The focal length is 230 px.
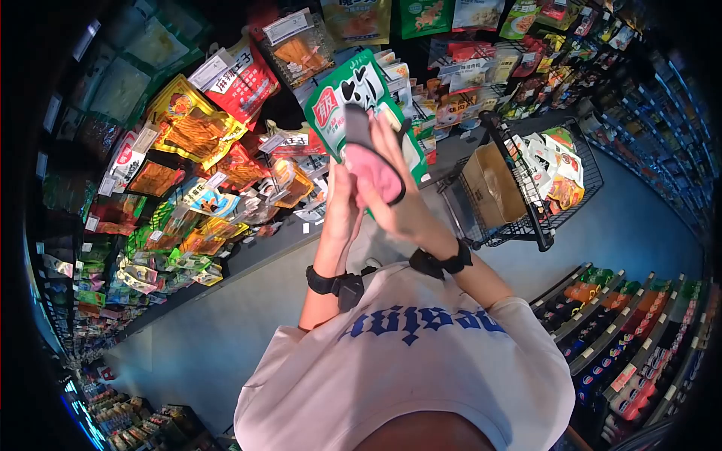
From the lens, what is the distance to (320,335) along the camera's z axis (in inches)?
12.77

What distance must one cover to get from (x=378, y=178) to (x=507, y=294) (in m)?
0.327

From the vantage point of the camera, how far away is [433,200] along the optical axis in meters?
1.543

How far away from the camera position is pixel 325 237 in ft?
0.984

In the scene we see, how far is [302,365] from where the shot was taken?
244mm

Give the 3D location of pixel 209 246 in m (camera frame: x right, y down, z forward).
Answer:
(-0.934, 0.089, 1.040)

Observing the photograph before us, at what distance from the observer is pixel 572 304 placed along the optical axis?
1002 millimetres

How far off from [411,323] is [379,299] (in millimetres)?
111

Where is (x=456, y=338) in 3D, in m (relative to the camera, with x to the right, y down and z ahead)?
(0.095, 0.129, 0.245)

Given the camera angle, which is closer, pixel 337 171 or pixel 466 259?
pixel 337 171

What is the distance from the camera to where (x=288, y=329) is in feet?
1.167

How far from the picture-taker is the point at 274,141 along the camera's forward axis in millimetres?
521

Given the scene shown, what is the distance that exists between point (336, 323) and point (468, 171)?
0.804m

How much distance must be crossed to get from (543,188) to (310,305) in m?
0.943

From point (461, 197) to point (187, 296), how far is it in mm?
2528

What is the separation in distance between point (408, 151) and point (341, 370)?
0.338 meters

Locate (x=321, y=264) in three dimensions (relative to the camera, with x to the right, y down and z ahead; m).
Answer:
(-0.080, 0.048, 0.325)

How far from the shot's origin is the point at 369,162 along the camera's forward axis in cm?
26.5

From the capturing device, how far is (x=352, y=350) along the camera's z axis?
260mm
